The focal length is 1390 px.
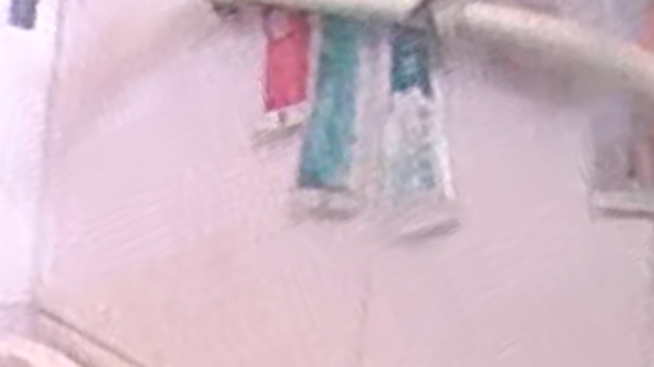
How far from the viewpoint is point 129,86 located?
90.1cm

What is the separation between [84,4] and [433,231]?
39.6 centimetres

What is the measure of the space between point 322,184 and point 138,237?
0.690ft

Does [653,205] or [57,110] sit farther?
[57,110]

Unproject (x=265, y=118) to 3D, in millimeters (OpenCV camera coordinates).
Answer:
(-34, -36, 772)

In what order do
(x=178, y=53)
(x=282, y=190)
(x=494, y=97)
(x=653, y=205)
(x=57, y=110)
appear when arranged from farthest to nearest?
(x=57, y=110) → (x=178, y=53) → (x=282, y=190) → (x=494, y=97) → (x=653, y=205)

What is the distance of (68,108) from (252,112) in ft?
0.74

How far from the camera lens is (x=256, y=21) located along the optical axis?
0.78 m

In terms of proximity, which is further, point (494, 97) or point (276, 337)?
point (276, 337)

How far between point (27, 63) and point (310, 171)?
0.34 m

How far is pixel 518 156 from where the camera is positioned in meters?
0.61

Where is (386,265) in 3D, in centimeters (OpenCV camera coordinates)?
(2.9, 4.0, 68.1)

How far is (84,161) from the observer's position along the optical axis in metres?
0.94

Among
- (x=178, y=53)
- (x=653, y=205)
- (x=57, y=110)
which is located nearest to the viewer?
(x=653, y=205)

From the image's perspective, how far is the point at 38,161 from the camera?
3.196 ft

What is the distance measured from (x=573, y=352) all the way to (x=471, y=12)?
0.15m

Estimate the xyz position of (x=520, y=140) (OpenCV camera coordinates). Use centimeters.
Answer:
(8.3, -1.8, 60.6)

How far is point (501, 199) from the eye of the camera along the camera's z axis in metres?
0.62

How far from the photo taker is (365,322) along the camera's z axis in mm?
698

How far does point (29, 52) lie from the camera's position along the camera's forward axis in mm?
986

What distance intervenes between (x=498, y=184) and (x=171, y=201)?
11.59 inches

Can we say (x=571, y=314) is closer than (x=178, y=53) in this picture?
Yes

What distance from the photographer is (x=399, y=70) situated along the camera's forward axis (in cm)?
66.8
